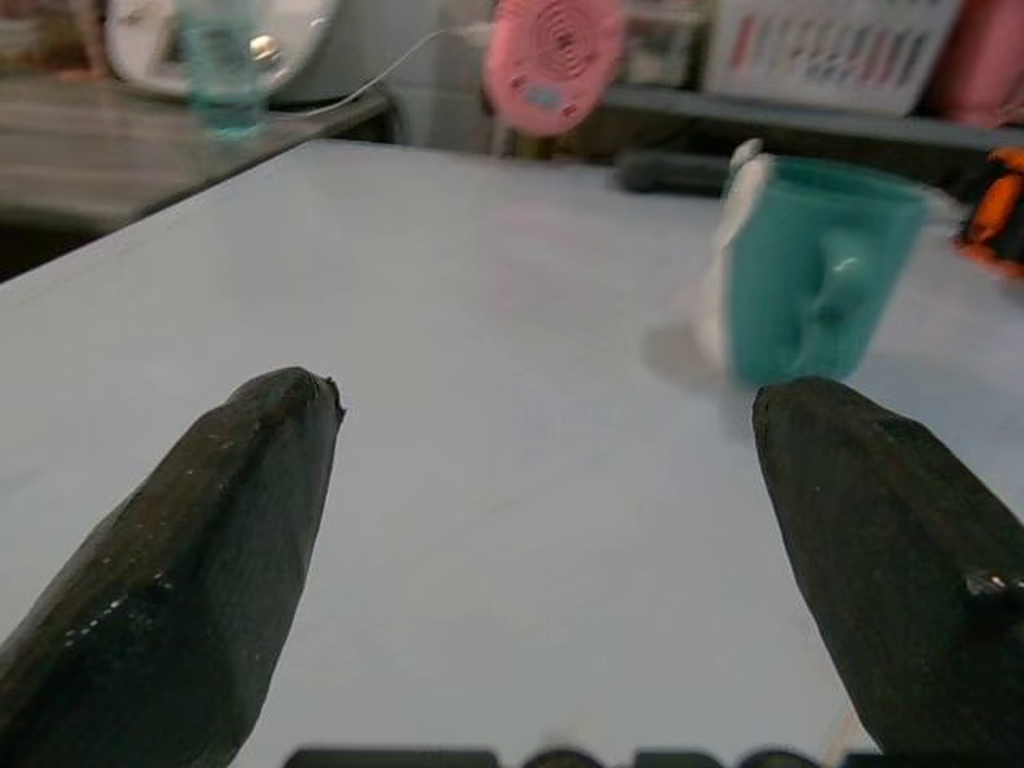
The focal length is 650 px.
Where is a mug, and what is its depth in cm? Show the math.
Location: (808, 264)
Endpoints: (711, 255), (890, 298)
Apparent size = √((890 - 711)² + (298 - 255)²) = 184 px
Physical size ≈ 7.5 cm
Depth = focal length · physical size / apparent size = 650 · 7.5 / 184 = 26.5 cm
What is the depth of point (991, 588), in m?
0.06
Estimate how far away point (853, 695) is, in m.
0.08
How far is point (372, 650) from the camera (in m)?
0.17
